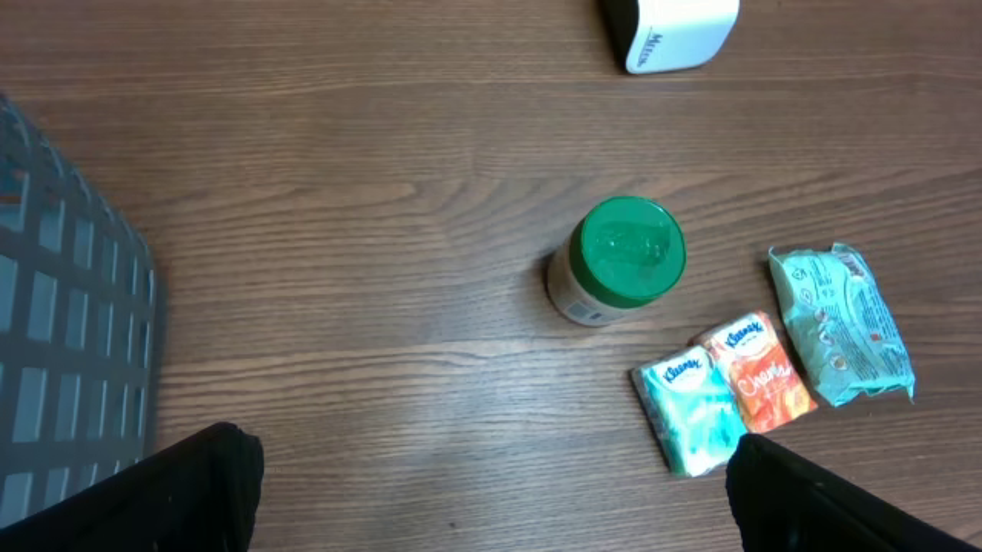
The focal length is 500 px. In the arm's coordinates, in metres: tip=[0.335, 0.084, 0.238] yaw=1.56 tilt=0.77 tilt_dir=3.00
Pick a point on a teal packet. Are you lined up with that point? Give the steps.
Teal packet: at (683, 391)
Spot straight below the gripper: (441, 438)
Error right in the picture ≈ 0.156 m
Error up in the picture ≈ 0.032 m
Picture right, in the arm's axes = (cos(yaw), sin(yaw)) = (cos(1.56), sin(1.56)) = (0.011, 1.000)
Picture up, in the arm's axes = (-sin(yaw), cos(yaw)) = (-1.000, 0.011)
Move = error right × picture right + error up × picture up = 0.156 × (0.011, 1.000) + 0.032 × (-1.000, 0.011) = (-0.030, 0.156) m
Goal = tip + move = (0.335, 0.084) + (-0.030, 0.156) = (0.305, 0.240) m
Length of the move = √((-0.030)² + 0.156²) = 0.159 m
Lined up (within 0.02 m)? 0.159 ≥ 0.02, so no
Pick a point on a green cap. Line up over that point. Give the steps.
Green cap: at (629, 243)
Spot straight below the gripper: (441, 438)
Error right in the picture ≈ 0.102 m
Error up in the picture ≈ 0.111 m
Picture right, in the arm's axes = (cos(yaw), sin(yaw)) = (cos(1.56), sin(1.56)) = (0.011, 1.000)
Picture up, in the arm's axes = (-sin(yaw), cos(yaw)) = (-1.000, 0.011)
Move = error right × picture right + error up × picture up = 0.102 × (0.011, 1.000) + 0.111 × (-1.000, 0.011) = (-0.110, 0.103) m
Goal = tip + move = (0.335, 0.084) + (-0.110, 0.103) = (0.225, 0.187) m
Length of the move = √((-0.110)² + 0.103²) = 0.151 m
Lined up to begin with (within 0.02 m)? 0.151 ≥ 0.02, so no
